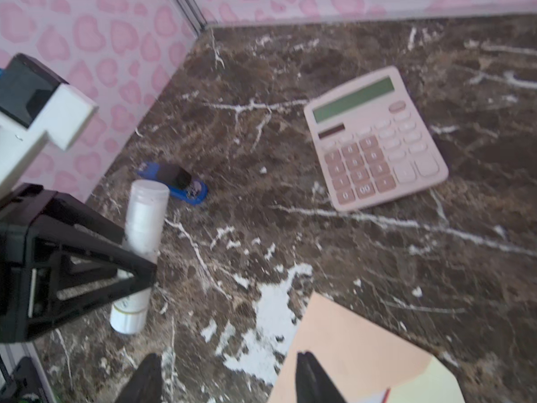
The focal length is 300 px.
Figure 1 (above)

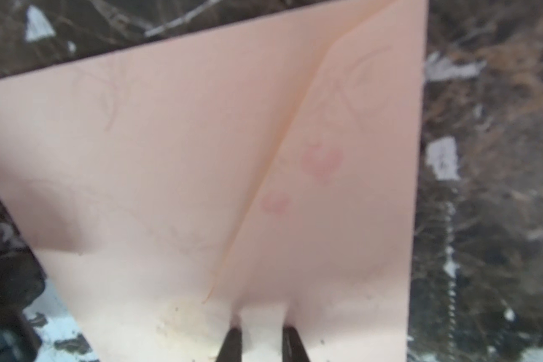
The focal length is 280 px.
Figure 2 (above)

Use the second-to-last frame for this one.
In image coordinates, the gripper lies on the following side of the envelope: left.
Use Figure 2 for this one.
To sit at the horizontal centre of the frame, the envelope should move right.
